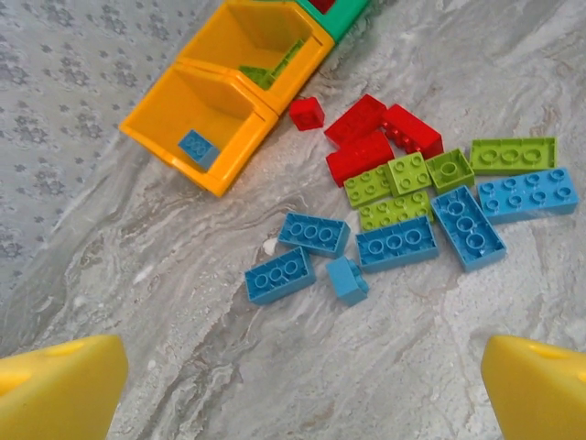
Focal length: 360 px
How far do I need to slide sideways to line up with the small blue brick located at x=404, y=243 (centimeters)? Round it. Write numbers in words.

Right by nine centimetres.

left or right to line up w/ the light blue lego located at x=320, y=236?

Right.

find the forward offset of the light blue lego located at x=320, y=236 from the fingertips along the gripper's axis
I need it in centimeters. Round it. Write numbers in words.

Twenty-three centimetres.

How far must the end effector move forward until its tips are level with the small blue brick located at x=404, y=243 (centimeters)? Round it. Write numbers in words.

Twenty centimetres.

